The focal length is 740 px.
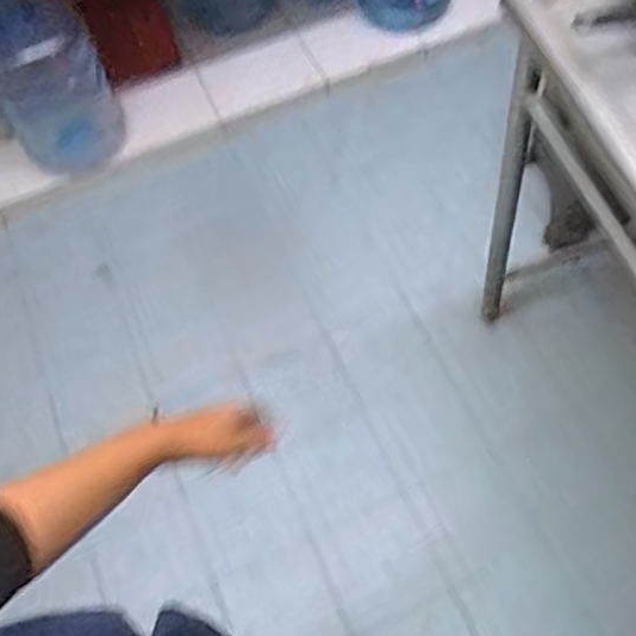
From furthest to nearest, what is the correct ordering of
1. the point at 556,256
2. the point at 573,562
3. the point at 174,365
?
1. the point at 174,365
2. the point at 556,256
3. the point at 573,562

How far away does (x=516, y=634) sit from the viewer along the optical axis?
4.459 ft

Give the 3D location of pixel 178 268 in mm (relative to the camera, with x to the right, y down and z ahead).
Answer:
(-343, -123, 1856)

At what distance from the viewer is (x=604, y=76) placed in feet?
3.028

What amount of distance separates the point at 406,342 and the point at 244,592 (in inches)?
25.10

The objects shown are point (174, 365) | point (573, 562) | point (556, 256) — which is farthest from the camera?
point (174, 365)

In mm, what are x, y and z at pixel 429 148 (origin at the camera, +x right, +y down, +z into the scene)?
(285, -430, 1854)

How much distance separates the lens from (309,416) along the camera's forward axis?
1663mm

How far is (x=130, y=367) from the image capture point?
71.02 inches

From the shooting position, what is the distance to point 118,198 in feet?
6.208

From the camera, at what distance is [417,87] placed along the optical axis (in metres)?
1.952

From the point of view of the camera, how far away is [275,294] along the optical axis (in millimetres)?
1813

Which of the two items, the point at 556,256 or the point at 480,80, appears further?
the point at 480,80

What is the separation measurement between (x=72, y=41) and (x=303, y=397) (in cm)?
97.5

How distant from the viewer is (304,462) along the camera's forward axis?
1605 mm

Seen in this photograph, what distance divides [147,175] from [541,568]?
51.21 inches

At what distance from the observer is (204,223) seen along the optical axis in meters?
1.881

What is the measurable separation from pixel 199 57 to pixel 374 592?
1532 mm

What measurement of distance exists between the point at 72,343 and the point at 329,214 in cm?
70.6

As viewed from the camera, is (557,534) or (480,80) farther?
(480,80)

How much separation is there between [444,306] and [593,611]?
69.9cm

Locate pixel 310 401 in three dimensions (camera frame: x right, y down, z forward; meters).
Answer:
(-0.015, 0.189, 1.682)
